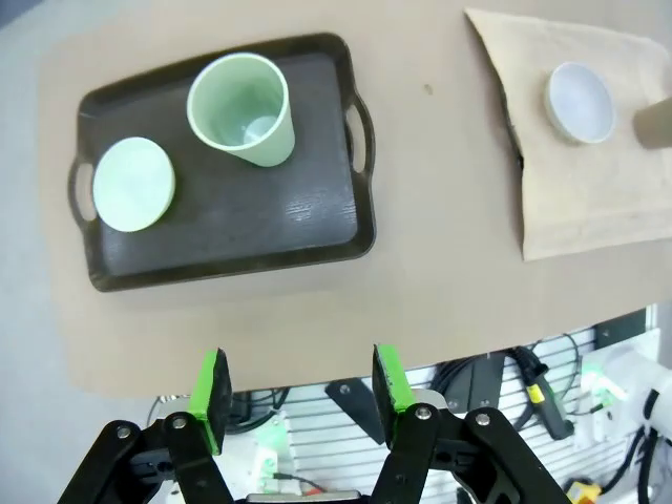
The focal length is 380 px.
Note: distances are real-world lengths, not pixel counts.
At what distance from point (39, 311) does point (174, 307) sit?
919mm

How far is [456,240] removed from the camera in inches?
18.39

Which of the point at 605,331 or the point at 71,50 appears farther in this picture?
the point at 605,331

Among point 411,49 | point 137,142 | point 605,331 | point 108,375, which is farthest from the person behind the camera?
point 605,331

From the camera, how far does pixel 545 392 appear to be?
58.4 centimetres

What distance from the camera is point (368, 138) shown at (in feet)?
1.41

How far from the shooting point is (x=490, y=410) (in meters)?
0.10

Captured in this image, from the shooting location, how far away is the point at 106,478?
77 mm

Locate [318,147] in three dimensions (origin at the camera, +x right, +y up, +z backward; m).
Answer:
(-0.011, 0.139, -0.458)

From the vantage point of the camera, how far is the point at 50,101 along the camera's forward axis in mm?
464

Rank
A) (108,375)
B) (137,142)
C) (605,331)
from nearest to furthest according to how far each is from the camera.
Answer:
1. (137,142)
2. (108,375)
3. (605,331)

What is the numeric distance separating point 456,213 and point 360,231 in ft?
0.41

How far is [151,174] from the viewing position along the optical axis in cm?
46.4

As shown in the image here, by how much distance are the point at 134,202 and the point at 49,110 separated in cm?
25.6

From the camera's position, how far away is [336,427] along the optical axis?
638mm

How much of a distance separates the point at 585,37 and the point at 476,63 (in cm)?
21.0

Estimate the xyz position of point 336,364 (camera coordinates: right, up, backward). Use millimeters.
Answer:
(11, -137, -484)

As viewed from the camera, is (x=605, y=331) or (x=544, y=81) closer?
(x=544, y=81)

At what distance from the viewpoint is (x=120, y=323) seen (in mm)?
488

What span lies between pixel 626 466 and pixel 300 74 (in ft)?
3.27

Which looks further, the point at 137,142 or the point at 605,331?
the point at 605,331

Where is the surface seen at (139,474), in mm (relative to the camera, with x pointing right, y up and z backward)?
(-56, -64, -91)

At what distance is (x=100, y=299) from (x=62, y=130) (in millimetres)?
272
